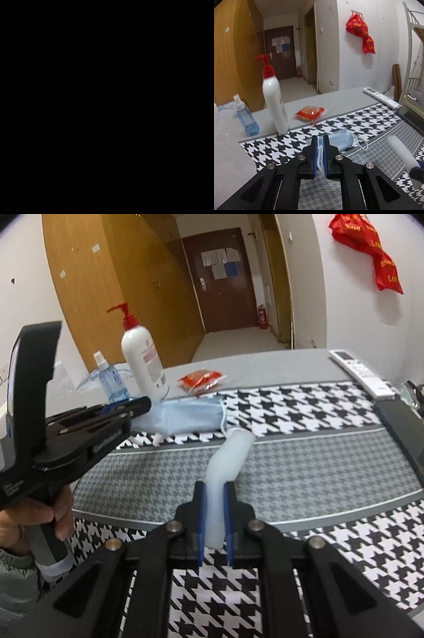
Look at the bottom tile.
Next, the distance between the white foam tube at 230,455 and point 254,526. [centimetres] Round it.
8 cm.

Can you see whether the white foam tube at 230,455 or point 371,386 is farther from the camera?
Point 371,386.

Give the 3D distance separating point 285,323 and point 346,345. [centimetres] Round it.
155 cm.

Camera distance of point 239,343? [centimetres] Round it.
278 cm.

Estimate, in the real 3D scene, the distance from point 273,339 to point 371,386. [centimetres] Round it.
282 cm.

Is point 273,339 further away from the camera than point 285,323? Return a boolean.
True

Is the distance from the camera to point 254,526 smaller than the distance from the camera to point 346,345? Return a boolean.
True

